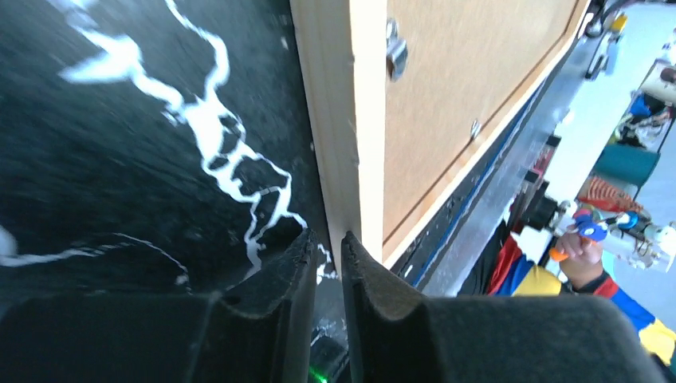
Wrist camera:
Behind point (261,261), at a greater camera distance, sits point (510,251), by 0.99 m.
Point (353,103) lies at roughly 0.10 m from the camera.
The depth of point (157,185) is 0.08 m.
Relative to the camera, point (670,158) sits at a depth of 2.14 m.
